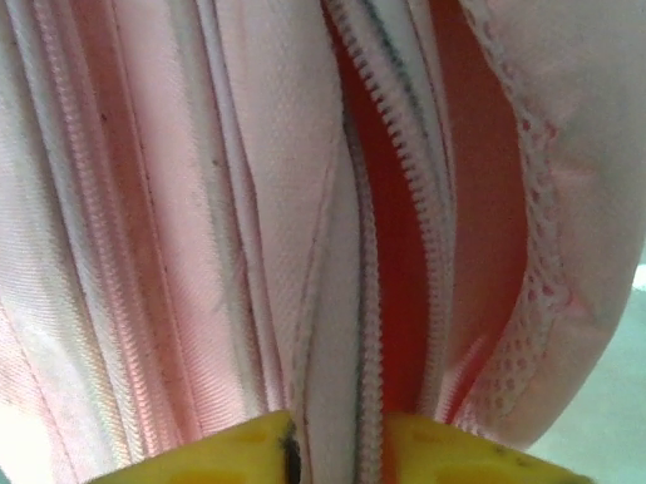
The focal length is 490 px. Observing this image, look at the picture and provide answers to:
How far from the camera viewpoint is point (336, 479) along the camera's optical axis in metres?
0.08

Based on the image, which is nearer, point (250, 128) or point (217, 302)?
point (250, 128)

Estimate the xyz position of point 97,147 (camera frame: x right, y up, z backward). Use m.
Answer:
(-0.048, 0.020, -0.105)

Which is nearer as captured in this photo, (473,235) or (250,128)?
(250,128)

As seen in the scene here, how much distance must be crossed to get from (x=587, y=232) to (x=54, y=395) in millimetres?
136

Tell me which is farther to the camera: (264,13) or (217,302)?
(217,302)

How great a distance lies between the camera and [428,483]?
65 mm

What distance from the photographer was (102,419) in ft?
0.43

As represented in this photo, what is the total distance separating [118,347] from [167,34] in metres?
0.07

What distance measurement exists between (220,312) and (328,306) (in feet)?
0.16

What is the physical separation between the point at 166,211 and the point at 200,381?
0.05m

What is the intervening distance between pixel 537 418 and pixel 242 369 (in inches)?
2.67

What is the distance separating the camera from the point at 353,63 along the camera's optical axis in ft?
0.25

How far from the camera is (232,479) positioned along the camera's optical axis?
0.228ft

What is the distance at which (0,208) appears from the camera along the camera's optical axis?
11.1 centimetres

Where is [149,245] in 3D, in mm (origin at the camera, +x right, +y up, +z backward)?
(-40, -1, -115)

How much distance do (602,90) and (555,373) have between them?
0.06 m

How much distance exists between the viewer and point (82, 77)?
10.0cm

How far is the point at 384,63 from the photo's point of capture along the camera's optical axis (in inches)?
3.00

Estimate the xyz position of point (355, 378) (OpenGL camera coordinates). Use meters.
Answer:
(0.005, -0.021, -0.077)

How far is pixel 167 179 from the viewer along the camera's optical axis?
0.11 meters
